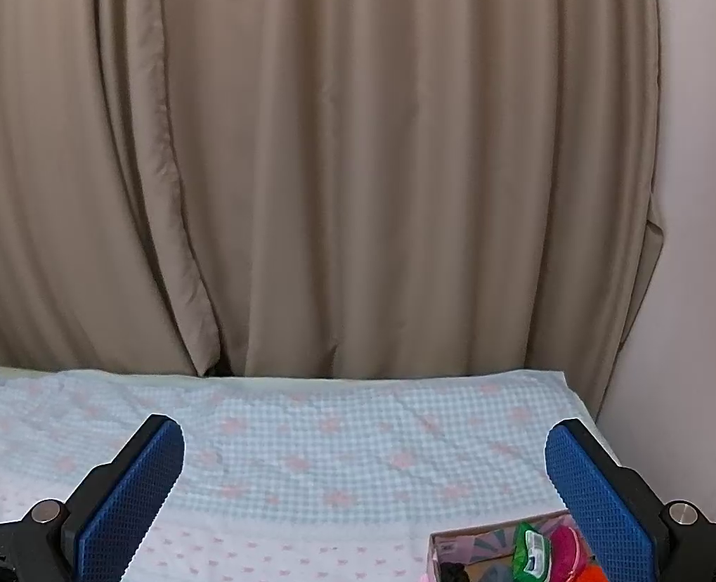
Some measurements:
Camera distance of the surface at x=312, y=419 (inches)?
33.8 in

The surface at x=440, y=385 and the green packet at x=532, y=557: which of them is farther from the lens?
The surface at x=440, y=385

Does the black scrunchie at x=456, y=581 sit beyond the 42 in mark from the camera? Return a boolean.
False

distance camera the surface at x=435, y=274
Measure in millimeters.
960 mm

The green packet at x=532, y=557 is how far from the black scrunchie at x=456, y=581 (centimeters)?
12.3 cm

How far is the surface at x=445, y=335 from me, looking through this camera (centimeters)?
102.1 cm

